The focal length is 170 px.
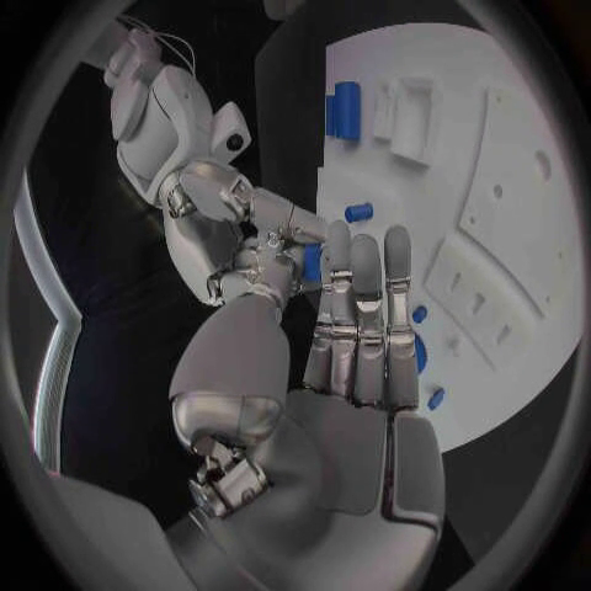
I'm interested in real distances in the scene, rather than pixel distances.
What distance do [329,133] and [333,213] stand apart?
9.9 cm

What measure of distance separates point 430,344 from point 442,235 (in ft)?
0.35

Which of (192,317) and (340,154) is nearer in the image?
(340,154)

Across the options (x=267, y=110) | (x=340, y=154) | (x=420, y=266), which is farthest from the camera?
(x=267, y=110)

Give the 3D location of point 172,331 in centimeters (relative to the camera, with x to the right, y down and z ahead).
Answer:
(-68.5, 15.6, 76.9)

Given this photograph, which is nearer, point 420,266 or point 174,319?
point 420,266

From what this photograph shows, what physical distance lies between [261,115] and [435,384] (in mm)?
643

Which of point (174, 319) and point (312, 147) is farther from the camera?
point (174, 319)

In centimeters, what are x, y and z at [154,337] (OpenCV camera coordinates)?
(-81.0, 18.8, 73.7)

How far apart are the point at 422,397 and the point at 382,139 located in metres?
0.29

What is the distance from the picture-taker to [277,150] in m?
0.38

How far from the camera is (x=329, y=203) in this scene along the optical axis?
0.832 feet

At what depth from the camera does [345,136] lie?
0.16 metres

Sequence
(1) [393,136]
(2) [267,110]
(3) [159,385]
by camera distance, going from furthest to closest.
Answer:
(3) [159,385], (2) [267,110], (1) [393,136]

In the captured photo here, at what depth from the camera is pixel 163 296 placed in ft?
3.07

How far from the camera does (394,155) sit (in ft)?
0.47

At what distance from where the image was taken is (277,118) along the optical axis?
326mm

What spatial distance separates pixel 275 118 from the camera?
0.34m

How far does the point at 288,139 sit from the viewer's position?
0.32m

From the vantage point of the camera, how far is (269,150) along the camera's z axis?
16.55 inches

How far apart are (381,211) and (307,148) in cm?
19.6

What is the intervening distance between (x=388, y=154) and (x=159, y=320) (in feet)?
3.85

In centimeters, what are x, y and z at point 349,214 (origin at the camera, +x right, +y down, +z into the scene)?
(5.7, -7.3, 17.5)
